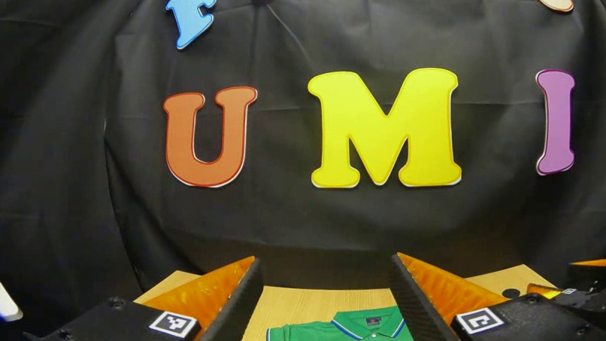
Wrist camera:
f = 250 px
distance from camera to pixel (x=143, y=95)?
Seen from the camera, pixel (x=143, y=95) lies at a depth of 559 mm.
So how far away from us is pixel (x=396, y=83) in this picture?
Pixel (x=396, y=83) has a depth from the camera of 457 mm.
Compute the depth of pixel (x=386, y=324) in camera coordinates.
Pixel (x=386, y=324) sits 381 mm from the camera.
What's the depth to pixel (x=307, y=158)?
From the viewpoint of this photo, pixel (x=307, y=158) is 528 mm away.
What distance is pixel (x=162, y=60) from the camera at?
The depth at pixel (x=162, y=60) is 534 mm.
